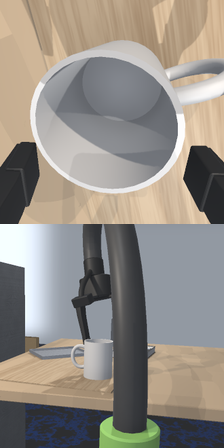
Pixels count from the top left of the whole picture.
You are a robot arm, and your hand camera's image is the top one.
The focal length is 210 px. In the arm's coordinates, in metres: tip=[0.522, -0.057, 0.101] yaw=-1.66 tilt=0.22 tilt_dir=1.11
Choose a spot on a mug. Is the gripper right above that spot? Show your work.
Mug: at (119, 113)
Spot straight below the gripper: (123, 112)
Gap right in the image ~ -0.004 m
Gap up in the image ~ -0.001 m
Image right, in the arm's axes = (cos(yaw), sin(yaw)) = (cos(-1.66), sin(-1.66)) = (-0.089, -0.996)
Image up, in the arm's axes = (-sin(yaw), cos(yaw)) = (0.996, -0.089)
Move = gap right * image right + gap up * image up = -0.004 * (-0.089, -0.996) + (-0.001) * (0.996, -0.089) = (-0.001, 0.004) m
Goal = tip + move = (0.522, -0.057) + (-0.001, 0.004) = (0.521, -0.053) m
Length of the move = sqrt((-0.001)**2 + 0.004**2) = 0.004 m
Lined up (within 0.02 m)? 0.004 < 0.02, so yes
